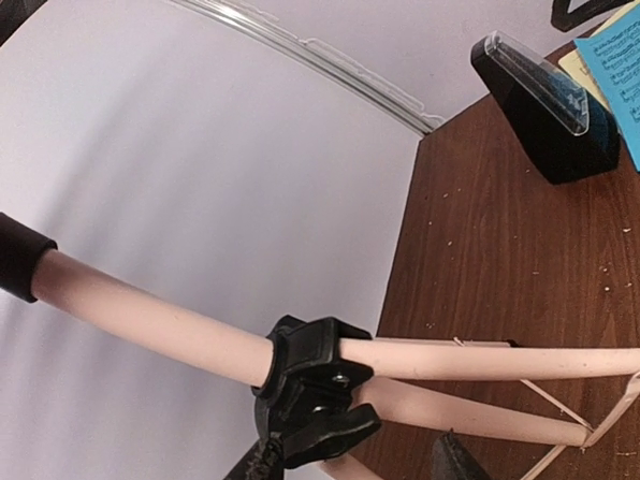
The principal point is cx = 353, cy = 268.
Starting at the gripper's fingertips, how far do you go along each camera axis (x right, y down, z forward) to get to the black clamp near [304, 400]? Answer in meters as x, y, z.
-0.019, -0.004, 0.032
Suppose the fingertips of the gripper sit at the origin. Along the camera axes, x right, y down, z forward, where is the black metronome, in meters?
0.231, -0.199, 0.235
